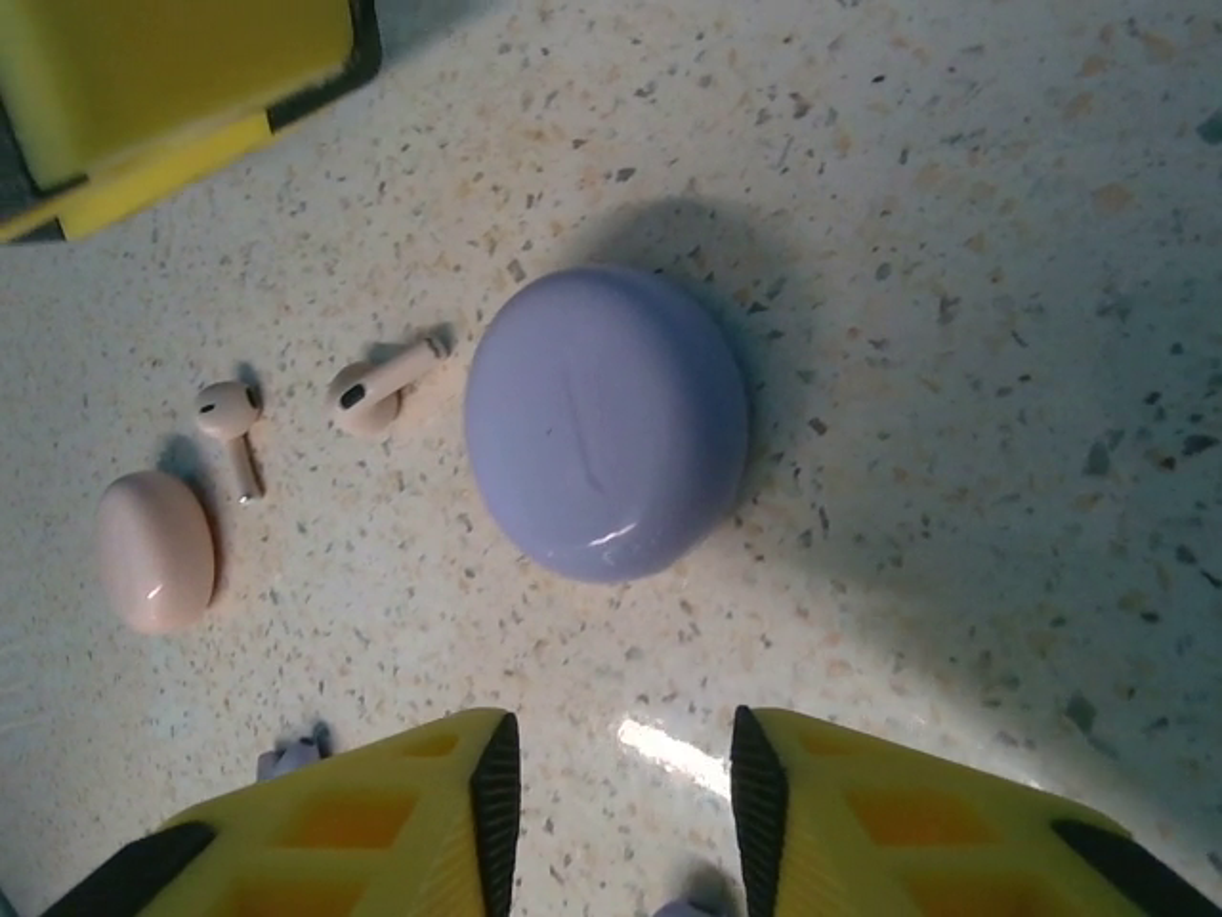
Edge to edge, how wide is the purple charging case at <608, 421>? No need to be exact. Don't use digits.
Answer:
Five centimetres
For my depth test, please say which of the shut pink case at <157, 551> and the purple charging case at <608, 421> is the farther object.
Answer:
The shut pink case
